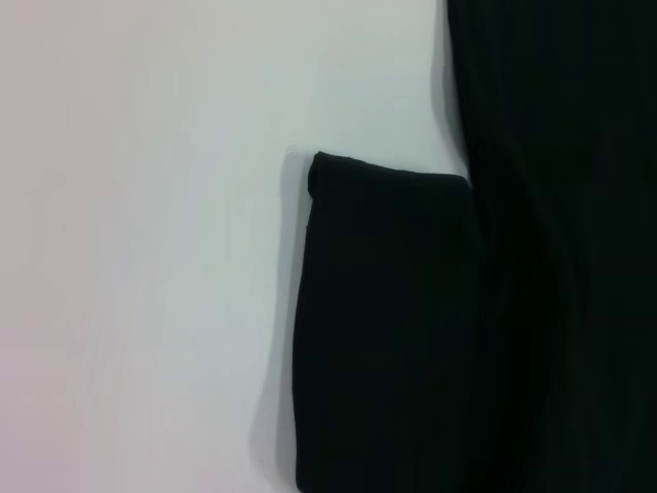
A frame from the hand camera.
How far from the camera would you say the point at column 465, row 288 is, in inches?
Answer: 10.3 inches
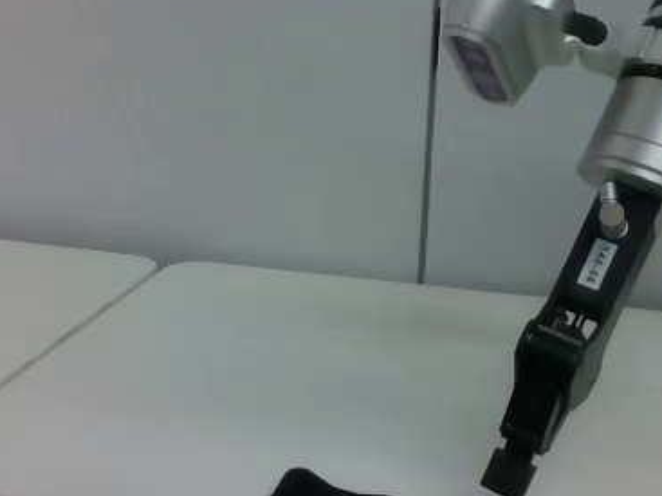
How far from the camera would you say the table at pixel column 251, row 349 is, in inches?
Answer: 26.7 inches
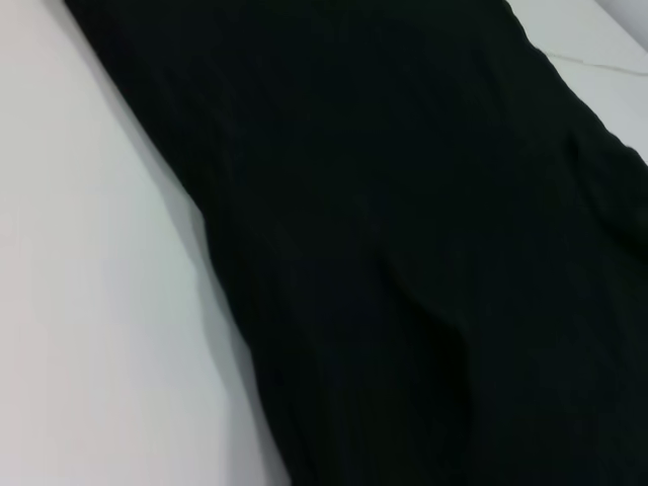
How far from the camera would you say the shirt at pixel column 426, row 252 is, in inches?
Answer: 13.4 inches
